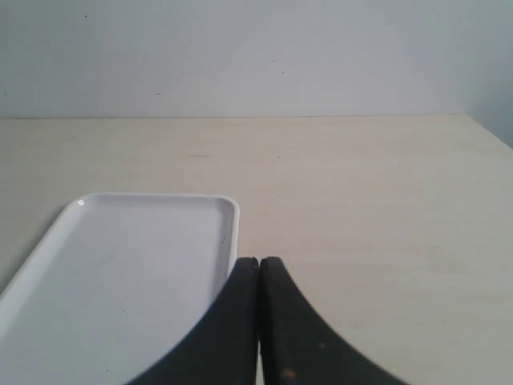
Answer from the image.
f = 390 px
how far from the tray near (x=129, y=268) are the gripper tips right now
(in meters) 0.293
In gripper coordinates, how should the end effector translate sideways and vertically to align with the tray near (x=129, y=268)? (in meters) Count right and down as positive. [-0.120, 0.141]
